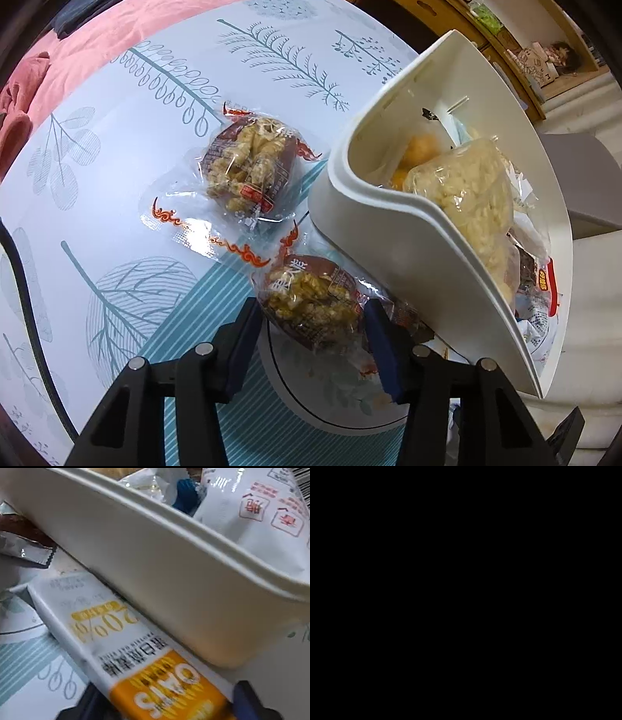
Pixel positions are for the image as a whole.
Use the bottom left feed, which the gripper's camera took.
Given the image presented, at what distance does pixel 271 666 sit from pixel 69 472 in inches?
5.21

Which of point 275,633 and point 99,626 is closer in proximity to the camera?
point 275,633

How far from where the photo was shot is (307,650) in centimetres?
12.9

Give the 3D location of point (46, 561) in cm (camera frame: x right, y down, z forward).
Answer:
(-7.8, -2.4, 17.4)

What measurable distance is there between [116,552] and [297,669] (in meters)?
0.113

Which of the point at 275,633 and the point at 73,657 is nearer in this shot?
the point at 275,633

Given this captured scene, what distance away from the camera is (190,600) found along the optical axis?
0.087 metres

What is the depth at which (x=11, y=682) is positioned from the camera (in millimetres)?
127

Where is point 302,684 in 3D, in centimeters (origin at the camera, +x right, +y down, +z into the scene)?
(8.1, 4.9, 11.8)

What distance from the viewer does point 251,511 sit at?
8.4 cm

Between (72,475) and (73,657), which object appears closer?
(72,475)

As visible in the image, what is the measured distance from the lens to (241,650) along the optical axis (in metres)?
0.092

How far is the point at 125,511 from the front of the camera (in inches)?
2.84

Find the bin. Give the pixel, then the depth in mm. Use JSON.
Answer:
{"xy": [209, 589], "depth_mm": 71}

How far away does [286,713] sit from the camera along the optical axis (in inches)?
4.35

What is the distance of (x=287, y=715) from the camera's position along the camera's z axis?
11.0 cm

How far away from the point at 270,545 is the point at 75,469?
71mm

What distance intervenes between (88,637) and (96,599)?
2.5 cm
